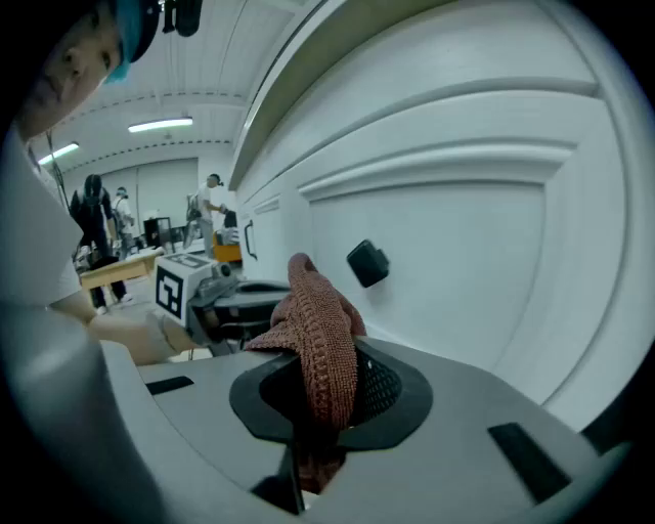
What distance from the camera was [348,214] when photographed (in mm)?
133

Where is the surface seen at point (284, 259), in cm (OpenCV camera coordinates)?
(-8.7, -0.3, 26.8)

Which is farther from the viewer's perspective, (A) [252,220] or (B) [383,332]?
(A) [252,220]

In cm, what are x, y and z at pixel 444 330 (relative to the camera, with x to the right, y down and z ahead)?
(7.6, 4.7, 8.6)

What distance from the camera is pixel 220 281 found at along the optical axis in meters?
0.175

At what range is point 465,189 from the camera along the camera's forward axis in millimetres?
63

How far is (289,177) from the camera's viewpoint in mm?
194

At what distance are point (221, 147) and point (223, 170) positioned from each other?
1.968 feet

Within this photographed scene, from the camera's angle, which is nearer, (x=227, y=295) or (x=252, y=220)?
(x=227, y=295)

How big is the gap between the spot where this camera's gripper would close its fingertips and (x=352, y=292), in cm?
5.8

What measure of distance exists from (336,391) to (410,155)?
0.136 meters

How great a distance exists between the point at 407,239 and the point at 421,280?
0.096 feet

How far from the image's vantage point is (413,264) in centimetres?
9.8

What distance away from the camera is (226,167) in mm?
2959

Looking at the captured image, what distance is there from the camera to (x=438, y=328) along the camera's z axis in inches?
3.55

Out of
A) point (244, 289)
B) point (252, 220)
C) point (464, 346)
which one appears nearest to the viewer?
point (464, 346)

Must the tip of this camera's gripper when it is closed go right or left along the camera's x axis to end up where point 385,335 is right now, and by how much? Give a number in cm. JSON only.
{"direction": "right", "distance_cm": 5.5}

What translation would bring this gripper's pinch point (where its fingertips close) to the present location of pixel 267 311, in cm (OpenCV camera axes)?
(-6.4, 0.2, 4.9)

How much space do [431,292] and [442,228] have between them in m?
0.042

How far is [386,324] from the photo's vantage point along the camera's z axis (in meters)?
0.127

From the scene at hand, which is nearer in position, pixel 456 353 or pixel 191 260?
pixel 456 353

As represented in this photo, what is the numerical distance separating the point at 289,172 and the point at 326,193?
0.303ft

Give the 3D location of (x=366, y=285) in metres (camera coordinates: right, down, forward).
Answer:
(0.025, 0.018, 0.114)

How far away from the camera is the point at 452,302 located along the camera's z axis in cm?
8.1

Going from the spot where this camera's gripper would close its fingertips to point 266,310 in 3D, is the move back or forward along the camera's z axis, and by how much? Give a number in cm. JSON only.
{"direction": "forward", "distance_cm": 4.9}

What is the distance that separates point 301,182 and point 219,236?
192.0 centimetres

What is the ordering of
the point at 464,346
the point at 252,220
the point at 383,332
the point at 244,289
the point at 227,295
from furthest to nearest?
the point at 252,220 > the point at 244,289 > the point at 227,295 > the point at 383,332 > the point at 464,346
